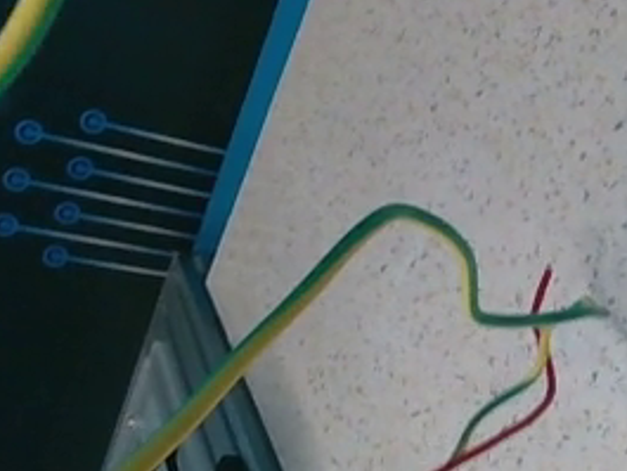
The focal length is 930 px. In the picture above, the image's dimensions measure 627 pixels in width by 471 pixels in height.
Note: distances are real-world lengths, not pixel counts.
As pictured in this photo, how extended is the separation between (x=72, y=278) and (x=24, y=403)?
0.12m

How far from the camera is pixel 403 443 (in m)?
0.40

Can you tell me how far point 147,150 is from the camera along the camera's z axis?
688 millimetres

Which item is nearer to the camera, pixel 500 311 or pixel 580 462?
pixel 580 462

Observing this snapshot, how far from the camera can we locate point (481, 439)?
0.35 metres

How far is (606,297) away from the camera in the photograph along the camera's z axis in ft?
1.00

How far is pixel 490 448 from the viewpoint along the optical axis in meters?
0.34

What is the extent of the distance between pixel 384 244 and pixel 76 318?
1.201ft

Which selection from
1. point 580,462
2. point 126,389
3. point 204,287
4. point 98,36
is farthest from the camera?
point 126,389

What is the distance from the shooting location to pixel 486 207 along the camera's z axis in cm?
37.7

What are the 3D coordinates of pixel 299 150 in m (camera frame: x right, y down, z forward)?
(-0.007, -0.050, 0.558)

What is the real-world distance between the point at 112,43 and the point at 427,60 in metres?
0.28

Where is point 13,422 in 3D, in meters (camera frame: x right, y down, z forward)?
(-0.236, 0.149, 0.764)

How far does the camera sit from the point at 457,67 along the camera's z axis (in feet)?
1.36

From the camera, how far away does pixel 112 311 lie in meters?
0.74

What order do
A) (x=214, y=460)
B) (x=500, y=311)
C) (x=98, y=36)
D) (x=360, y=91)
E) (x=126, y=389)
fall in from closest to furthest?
(x=500, y=311) < (x=360, y=91) < (x=214, y=460) < (x=98, y=36) < (x=126, y=389)

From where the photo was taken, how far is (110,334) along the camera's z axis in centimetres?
75.3

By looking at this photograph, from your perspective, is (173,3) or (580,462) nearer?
(580,462)

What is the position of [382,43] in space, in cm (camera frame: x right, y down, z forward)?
(3.7, -10.0, 48.7)

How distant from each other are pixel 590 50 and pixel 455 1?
10.7 cm

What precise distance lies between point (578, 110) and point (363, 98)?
0.583 ft

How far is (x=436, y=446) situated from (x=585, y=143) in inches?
5.45

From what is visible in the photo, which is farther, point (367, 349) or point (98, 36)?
point (98, 36)
